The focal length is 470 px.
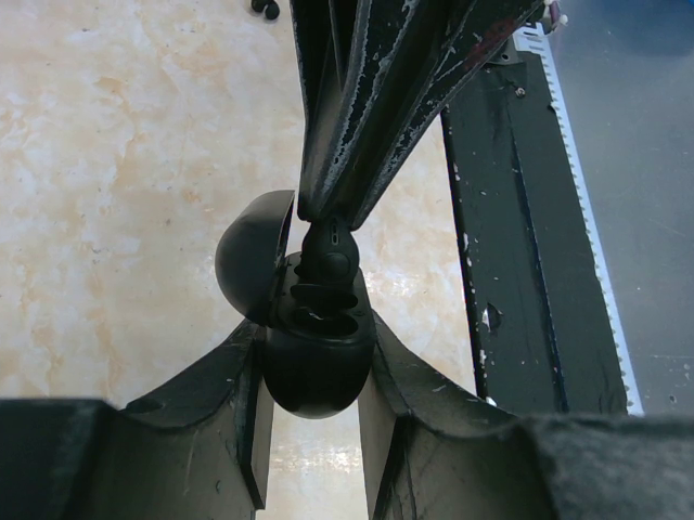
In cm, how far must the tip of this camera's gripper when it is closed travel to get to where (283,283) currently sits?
3.7

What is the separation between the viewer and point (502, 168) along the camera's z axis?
41.9 cm

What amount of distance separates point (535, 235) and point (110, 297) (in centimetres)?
32.9

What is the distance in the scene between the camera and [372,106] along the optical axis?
0.10m

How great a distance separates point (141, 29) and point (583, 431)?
0.43 meters

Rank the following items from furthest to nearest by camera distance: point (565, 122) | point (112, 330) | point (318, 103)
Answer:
point (565, 122)
point (112, 330)
point (318, 103)

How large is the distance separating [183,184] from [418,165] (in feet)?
0.63

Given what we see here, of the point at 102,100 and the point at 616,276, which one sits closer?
the point at 102,100

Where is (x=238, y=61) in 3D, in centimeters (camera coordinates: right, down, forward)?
(-9.2, -16.7, 38.7)

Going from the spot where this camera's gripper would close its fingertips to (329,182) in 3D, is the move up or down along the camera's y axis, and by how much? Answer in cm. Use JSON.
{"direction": "up", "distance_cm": 3.8}

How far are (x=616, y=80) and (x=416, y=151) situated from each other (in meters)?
0.26

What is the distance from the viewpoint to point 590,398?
0.35 meters

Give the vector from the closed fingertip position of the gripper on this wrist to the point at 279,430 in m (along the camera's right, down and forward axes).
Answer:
(-0.032, 0.087, 0.142)

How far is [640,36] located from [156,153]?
0.55 m

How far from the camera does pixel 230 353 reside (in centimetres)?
10.0

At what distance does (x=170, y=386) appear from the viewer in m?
0.08

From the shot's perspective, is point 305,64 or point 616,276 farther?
point 616,276

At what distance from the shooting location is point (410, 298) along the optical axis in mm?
350

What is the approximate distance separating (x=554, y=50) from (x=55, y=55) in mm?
470

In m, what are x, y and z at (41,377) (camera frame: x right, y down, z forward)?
(-0.180, 0.069, 0.262)

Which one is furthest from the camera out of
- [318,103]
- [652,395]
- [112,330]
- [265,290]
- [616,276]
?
[616,276]

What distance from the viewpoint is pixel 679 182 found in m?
0.47

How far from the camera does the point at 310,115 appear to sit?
0.416 ft

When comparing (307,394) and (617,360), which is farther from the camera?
(617,360)

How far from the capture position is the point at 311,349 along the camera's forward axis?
0.298ft

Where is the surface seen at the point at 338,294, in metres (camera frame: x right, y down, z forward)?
(-0.002, 0.008, 0.117)

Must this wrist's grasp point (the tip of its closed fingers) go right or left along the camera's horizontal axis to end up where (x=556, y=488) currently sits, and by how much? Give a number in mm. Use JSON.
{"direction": "right", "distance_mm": 25}
